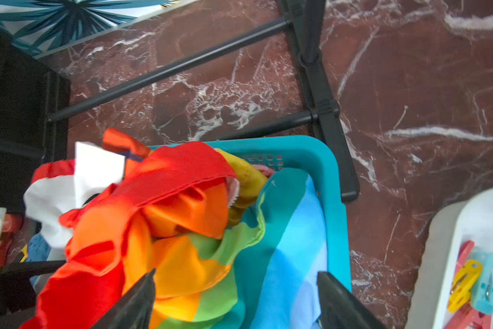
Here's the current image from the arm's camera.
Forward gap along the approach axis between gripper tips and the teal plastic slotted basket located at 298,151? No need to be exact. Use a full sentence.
The approach depth from the fingertips to the teal plastic slotted basket located at 298,151 is about 125mm.

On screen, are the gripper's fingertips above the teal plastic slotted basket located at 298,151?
No.

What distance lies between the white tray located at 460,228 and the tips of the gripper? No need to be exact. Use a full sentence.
Measured at the fingertips, my distance to the white tray is 225mm.

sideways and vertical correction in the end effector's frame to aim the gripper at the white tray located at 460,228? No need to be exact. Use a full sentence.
Aligning the claw with the white tray located at 460,228 in the end effector's frame takes 207mm to the right and 37mm down.

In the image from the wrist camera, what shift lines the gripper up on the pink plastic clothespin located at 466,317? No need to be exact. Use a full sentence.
The sideways and vertical offset from the gripper's axis to the pink plastic clothespin located at 466,317 is 243mm to the right and 133mm down.

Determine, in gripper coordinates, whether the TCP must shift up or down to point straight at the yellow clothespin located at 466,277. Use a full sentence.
To aim directly at the yellow clothespin located at 466,277, the end effector must shift, in its own frame, down.

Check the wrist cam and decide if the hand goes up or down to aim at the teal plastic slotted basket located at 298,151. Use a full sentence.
For the jaws to point directly at the teal plastic slotted basket located at 298,151, the camera frame direction is up.

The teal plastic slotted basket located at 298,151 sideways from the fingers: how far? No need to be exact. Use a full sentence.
I need to move sideways to line up with the teal plastic slotted basket located at 298,151, and the move is 64mm to the right.

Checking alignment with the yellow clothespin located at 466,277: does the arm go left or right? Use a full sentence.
Aligning the TCP with the yellow clothespin located at 466,277 requires a shift to the right.

